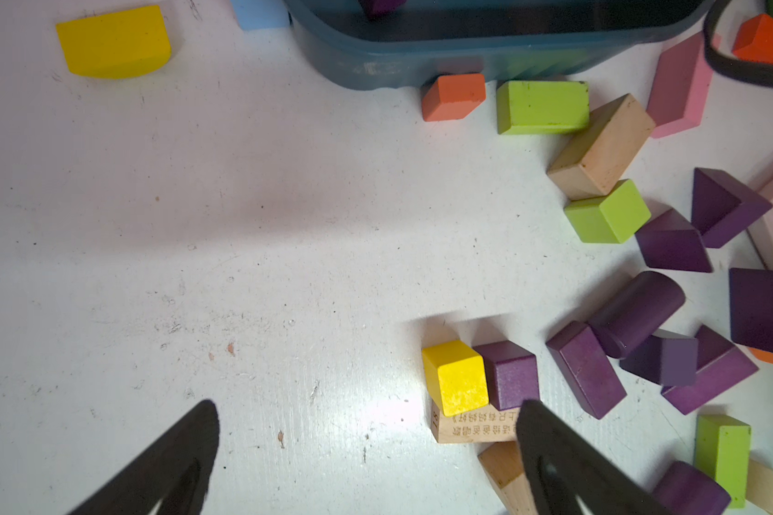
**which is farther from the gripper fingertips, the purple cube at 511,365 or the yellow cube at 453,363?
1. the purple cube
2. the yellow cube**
1. the purple cube

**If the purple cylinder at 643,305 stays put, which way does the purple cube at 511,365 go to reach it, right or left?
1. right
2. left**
1. right

